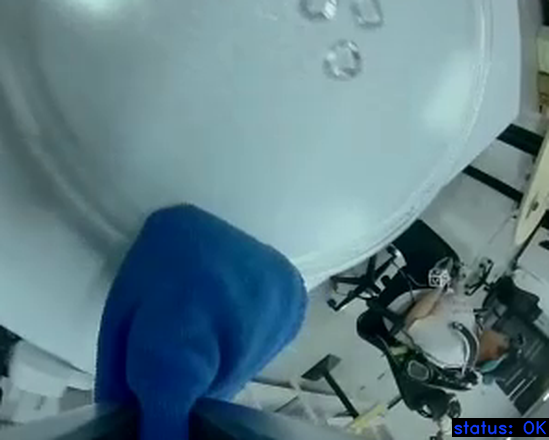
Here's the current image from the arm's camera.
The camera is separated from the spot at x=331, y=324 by 2.44 m.
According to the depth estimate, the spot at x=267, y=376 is 2.35 m from the camera.
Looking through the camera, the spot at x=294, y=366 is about 2.49 m away.
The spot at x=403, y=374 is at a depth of 1.48 m.
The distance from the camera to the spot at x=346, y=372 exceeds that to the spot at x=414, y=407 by 1.89 m.
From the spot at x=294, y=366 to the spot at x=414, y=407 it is 1.32 m.
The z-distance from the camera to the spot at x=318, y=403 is 3.12 m.
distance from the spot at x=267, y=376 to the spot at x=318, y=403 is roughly 1.29 m
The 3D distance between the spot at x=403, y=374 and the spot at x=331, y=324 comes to 0.99 m.
